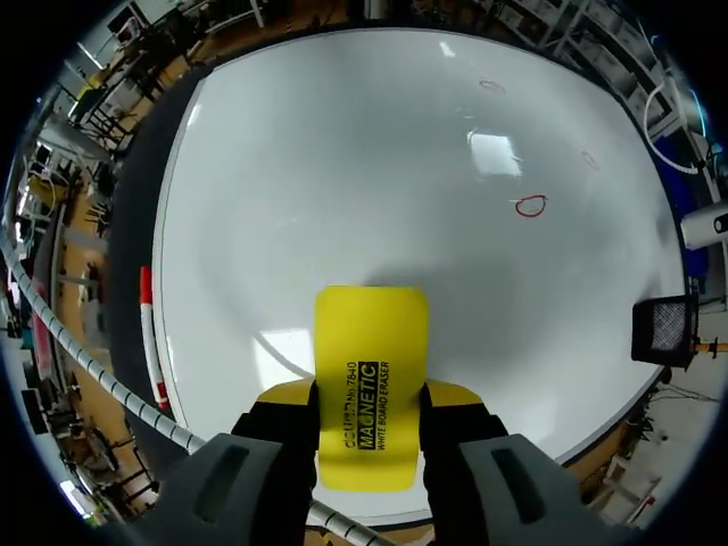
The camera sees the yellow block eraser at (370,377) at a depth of 89 mm.
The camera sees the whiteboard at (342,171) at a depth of 170 mm.
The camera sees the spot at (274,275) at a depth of 162 mm.
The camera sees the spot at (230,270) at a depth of 163 mm.
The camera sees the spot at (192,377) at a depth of 153 mm.
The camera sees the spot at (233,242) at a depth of 166 mm.
